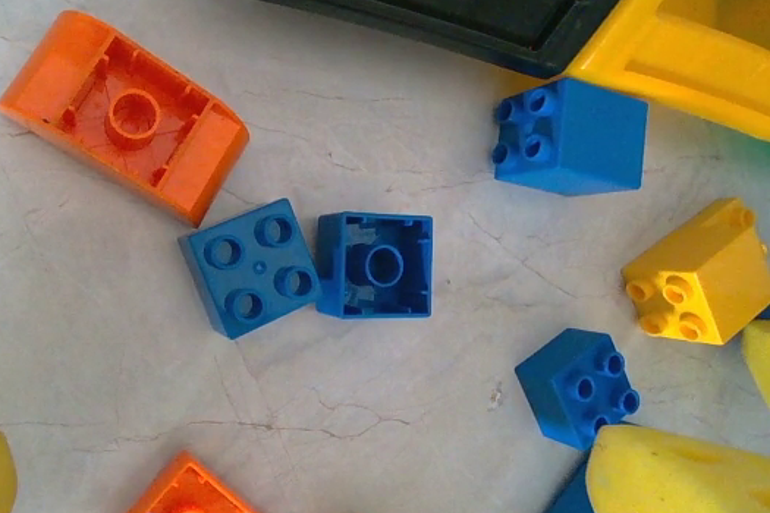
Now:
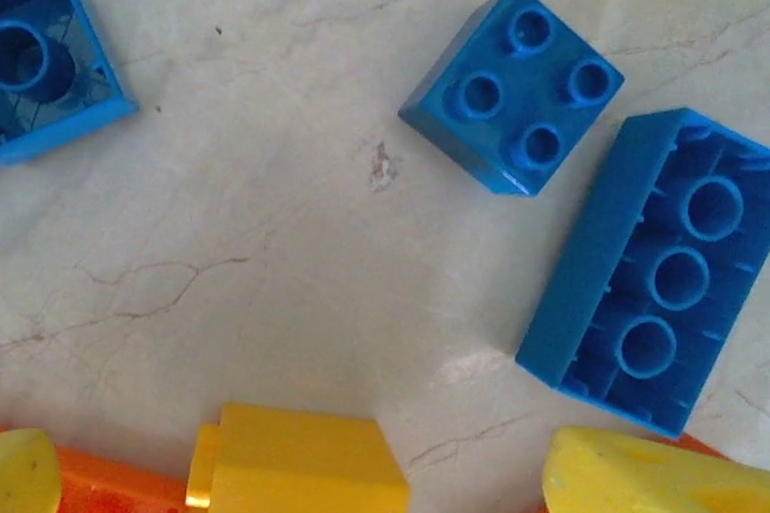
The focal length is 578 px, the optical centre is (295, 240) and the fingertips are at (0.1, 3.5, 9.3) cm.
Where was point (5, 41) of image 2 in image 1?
[379, 254]
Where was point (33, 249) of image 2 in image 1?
[293, 367]
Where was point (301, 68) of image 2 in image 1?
[478, 321]
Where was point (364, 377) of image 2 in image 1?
out of view
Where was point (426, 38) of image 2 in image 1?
[540, 333]
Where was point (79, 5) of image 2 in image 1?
[429, 257]
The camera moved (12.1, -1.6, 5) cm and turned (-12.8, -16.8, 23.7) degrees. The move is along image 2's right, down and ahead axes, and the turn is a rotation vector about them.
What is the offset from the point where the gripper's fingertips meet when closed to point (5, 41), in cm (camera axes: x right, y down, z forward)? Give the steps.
In image 1: (379, 254)
Lens distortion: small
Corrected for the turn = (379, 254) rotated by (12.8, 16.8, -23.7) degrees = (536, 44)
Shift in x = 536 - 5 = 531 px
Pixels from centre = 536 - 295 = 241 px
Depth = (focal length * move right - pixels from centre * move ahead) / shift = (578 * 12.1 - 241 * 5) / 531 = (6993.8 - 1205) / 531 = 5788.8 / 531 = 10.9 cm
Right of the camera = (x - centre x) * depth / focal length = (5 - 295) * 10.9 / 578 = -5.5 cm
Down from the camera = (y - centre y) * depth / focal length = (41 - 240) * 10.9 / 578 = -3.8 cm
From the fingertips = (right, down, depth) - fingertips = (-5.5, -3.8, 10.9) - (0.1, 3.5, 9.3) = (-5.6, -7.3, 1.6) cm
Between the fingers? no
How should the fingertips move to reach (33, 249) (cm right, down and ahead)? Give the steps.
In image 1: (293, 367)
Lens distortion: small
Corrected for the turn = (293, 367) rotated by (12.8, 16.8, -23.7) degrees = (488, 196)
Shift in x = 488 - 33 = 455 px
Pixels from centre = 488 - 295 = 193 px
Depth = (focal length * move right - pixels from centre * move ahead) / shift = (578 * 12.1 - 193 * 5) / 455 = (6993.8 - 965) / 455 = 6028.8 / 455 = 13.3 cm
Right of the camera = (x - centre x) * depth / focal length = (33 - 295) * 13.3 / 578 = -6.0 cm
Down from the camera = (y - centre y) * depth / focal length = (249 - 240) * 13.3 / 578 = 0.2 cm
From the fingertips = (right, down, depth) - fingertips = (-6.0, 0.2, 13.3) - (0.1, 3.5, 9.3) = (-6.1, -3.3, 4.0) cm
Between the fingers? no
